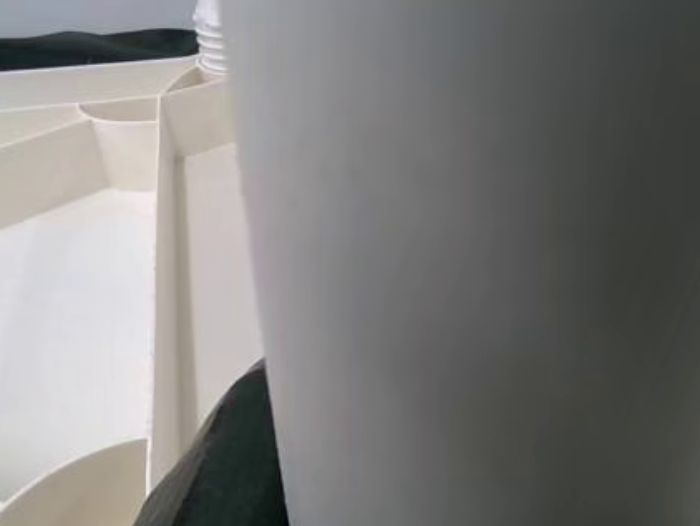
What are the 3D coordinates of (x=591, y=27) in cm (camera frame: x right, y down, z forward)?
(1.4, -1.4, 3.8)

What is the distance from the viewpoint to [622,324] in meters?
0.05

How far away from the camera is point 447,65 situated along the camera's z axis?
1.63 inches

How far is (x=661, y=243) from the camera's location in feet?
0.14

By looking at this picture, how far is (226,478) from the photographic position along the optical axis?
0.202 ft

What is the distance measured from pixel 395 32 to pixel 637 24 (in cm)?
1.4

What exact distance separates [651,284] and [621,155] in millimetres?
10

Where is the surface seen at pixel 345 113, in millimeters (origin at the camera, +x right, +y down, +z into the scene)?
(0, -10, 46)

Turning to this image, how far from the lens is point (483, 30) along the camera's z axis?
4.0 cm

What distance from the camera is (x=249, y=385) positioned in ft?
0.24

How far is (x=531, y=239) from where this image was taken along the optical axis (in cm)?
4.4

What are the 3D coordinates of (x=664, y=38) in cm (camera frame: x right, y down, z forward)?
(1.8, -1.3, 3.8)

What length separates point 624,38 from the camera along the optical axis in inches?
1.51

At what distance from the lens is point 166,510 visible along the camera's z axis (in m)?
0.06
